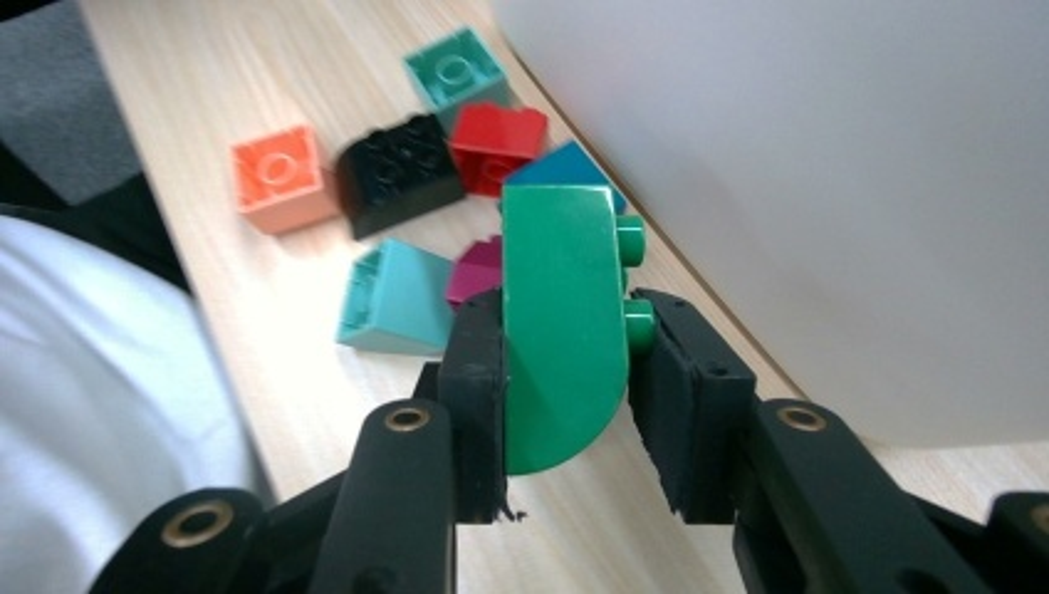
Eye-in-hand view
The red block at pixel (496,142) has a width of 3.1 cm.
